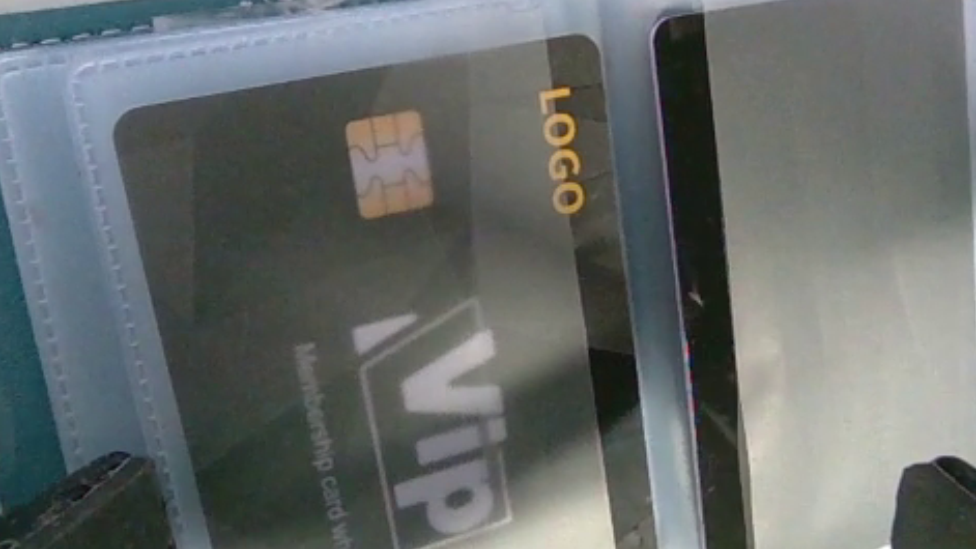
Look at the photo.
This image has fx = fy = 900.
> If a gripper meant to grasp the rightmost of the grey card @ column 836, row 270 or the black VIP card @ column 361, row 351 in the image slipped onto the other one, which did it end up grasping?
the black VIP card
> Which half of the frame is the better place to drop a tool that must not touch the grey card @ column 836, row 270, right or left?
left
